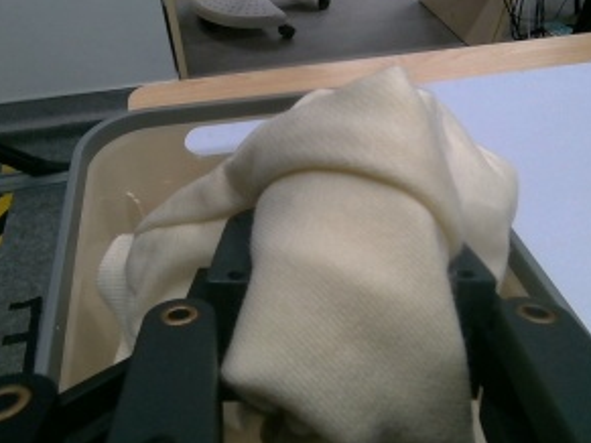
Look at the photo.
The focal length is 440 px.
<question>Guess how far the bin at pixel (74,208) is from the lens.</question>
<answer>The picture puts the bin at pixel (74,208) at a depth of 19.5 cm.</answer>
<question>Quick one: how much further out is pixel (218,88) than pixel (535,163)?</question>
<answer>Compared with pixel (535,163), pixel (218,88) is farther from the lens by 10.0 cm.</answer>
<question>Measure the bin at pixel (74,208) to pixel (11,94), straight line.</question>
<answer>The distance of the bin at pixel (74,208) from pixel (11,94) is about 145.8 cm.</answer>
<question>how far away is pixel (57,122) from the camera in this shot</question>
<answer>In camera coordinates, pixel (57,122) has a depth of 142.4 cm.</answer>
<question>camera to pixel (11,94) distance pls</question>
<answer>The picture puts pixel (11,94) at a depth of 135.4 cm.</answer>
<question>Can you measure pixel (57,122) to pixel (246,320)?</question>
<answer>Straight-line distance, pixel (57,122) to pixel (246,320): 159.1 cm.</answer>
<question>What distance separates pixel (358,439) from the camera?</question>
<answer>The distance between the camera and pixel (358,439) comes out to 7.0 cm.</answer>
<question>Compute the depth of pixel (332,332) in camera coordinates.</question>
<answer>The distance between the camera and pixel (332,332) comes out to 7.2 cm.</answer>
